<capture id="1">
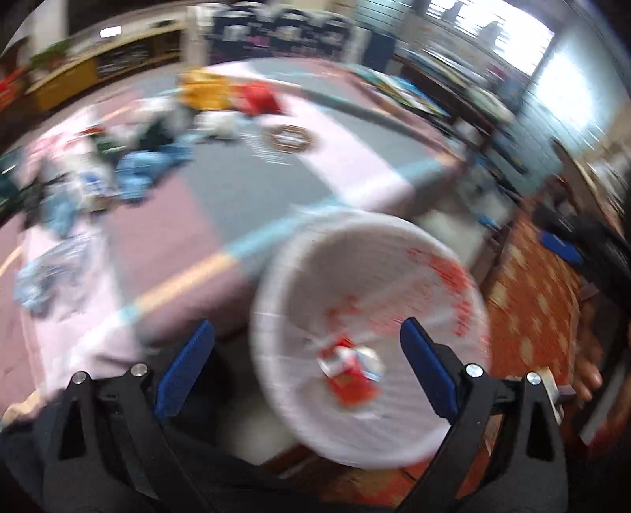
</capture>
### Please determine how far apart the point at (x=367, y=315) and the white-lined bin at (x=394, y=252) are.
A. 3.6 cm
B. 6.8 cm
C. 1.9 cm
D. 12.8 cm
D

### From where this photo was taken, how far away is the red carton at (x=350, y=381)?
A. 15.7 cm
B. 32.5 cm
B

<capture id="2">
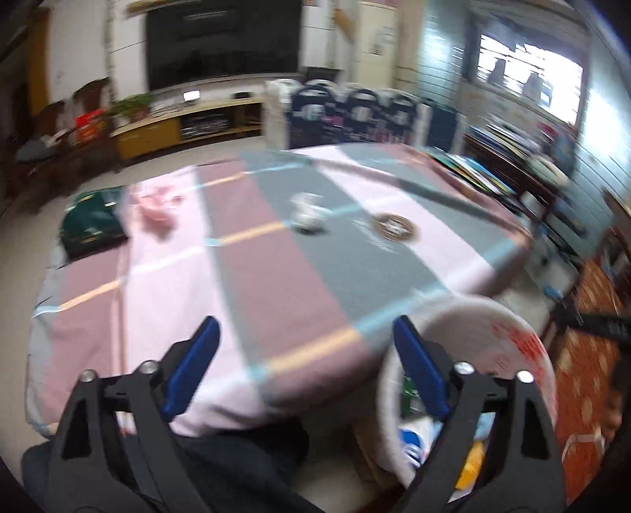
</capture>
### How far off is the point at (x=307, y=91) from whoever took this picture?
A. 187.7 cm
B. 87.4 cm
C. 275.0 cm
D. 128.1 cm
D

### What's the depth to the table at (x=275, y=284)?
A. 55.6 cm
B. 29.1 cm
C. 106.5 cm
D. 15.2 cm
B

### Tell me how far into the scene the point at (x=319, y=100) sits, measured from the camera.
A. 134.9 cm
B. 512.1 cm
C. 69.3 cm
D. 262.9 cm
A

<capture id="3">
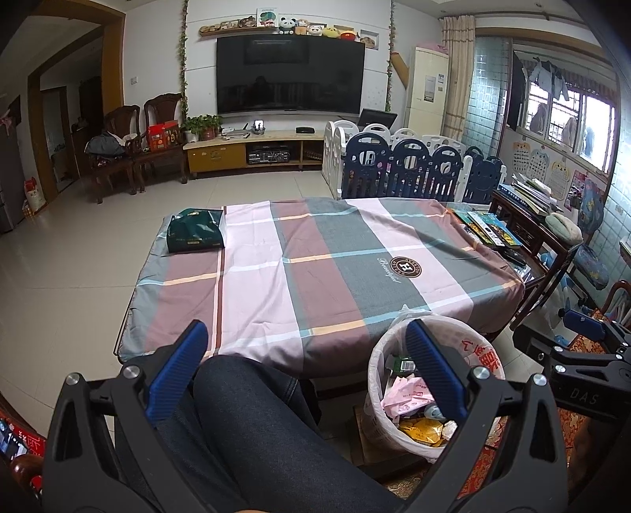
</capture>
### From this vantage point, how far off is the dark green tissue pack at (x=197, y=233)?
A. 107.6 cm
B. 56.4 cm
B

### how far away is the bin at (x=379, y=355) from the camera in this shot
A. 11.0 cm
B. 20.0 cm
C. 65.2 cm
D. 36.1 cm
D

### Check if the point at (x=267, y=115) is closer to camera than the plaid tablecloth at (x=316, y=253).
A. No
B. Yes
A

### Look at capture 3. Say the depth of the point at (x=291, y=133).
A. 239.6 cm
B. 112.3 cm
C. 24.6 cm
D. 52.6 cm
A

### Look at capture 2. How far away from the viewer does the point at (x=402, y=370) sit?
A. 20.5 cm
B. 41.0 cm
A

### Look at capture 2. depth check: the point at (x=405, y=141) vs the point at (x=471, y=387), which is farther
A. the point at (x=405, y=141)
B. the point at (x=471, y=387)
A

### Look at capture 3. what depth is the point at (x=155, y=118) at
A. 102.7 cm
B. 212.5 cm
B

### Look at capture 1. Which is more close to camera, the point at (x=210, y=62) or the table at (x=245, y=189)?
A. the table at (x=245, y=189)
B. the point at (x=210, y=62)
A

